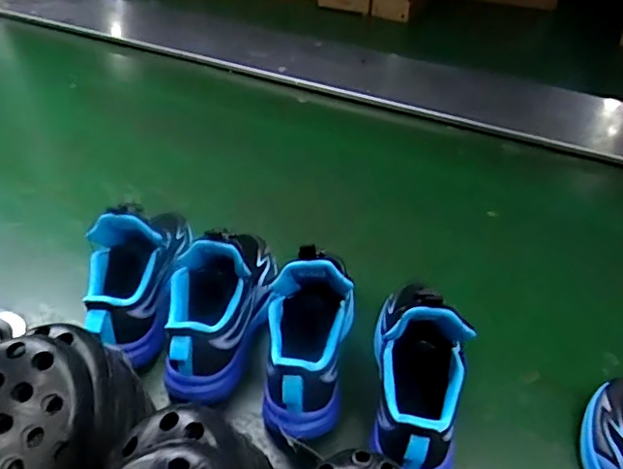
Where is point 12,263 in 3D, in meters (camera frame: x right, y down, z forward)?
(-0.418, 0.040, 0.755)

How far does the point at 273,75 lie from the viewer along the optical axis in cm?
122.1

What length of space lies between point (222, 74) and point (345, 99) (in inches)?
12.08

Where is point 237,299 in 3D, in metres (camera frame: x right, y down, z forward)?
(-0.078, 0.069, 0.573)

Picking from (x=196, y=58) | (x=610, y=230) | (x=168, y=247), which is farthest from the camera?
(x=196, y=58)

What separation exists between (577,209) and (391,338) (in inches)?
25.66

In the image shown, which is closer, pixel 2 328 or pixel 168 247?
pixel 2 328

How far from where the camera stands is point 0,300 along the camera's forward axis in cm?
70.0

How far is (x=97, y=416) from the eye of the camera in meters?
0.32

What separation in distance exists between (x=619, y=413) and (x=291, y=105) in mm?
866

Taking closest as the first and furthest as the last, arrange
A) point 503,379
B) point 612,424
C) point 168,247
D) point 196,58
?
point 612,424, point 503,379, point 168,247, point 196,58

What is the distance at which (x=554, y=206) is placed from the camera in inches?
41.14

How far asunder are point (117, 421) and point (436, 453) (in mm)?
306

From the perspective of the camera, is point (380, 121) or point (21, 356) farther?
point (380, 121)

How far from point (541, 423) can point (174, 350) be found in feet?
1.27

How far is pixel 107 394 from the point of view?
1.097ft

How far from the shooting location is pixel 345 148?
1.11m

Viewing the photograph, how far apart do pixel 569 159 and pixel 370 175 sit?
0.37 m

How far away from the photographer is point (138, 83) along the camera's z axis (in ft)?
4.15

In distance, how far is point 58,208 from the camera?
2.831 ft

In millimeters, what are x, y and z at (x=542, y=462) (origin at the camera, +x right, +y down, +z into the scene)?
(234, 231, 549)

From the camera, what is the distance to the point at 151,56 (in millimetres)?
1249
